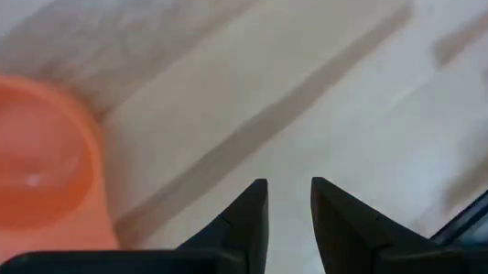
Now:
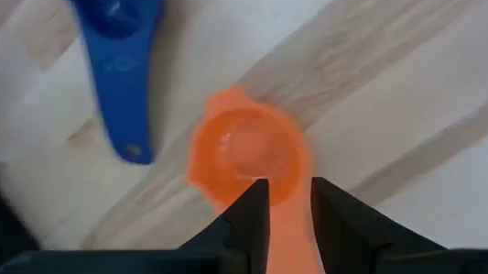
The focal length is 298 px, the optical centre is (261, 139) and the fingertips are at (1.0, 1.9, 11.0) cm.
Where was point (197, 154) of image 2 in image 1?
out of view
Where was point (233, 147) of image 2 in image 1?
out of view
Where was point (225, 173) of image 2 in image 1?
out of view
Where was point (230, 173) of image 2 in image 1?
out of view
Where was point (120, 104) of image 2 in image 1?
out of view
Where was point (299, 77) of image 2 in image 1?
[91, 47]
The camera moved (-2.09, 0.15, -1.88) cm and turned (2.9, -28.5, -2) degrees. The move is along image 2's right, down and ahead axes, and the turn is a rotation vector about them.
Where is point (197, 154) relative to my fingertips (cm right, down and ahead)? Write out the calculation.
In image 1: out of view, so can't triangulate
Depth by eye ≈ 15.8 cm
Right of the camera = (x - centre x) · depth / focal length = (197 - 261) · 15.8 / 298 = -3.4 cm
Down from the camera = (y - centre y) · depth / focal length = (154 - 139) · 15.8 / 298 = 0.8 cm
From the fingertips = (right, down, depth) - fingertips = (-3.4, 0.8, 15.8) - (1.0, 1.9, 11.0) = (-4.4, -1.1, 4.8) cm
Would the fingertips close on that exact spot? no
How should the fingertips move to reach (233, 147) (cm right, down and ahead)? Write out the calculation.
In image 1: out of view, so can't triangulate
Depth by eye ≈ 17.6 cm
Right of the camera = (x - centre x) · depth / focal length = (233 - 261) · 17.6 / 298 = -1.7 cm
Down from the camera = (y - centre y) · depth / focal length = (147 - 139) · 17.6 / 298 = 0.5 cm
From the fingertips = (right, down, depth) - fingertips = (-1.7, 0.5, 17.6) - (1.0, 1.9, 11.0) = (-2.7, -1.4, 6.6) cm
Would the fingertips close on that exact spot? no
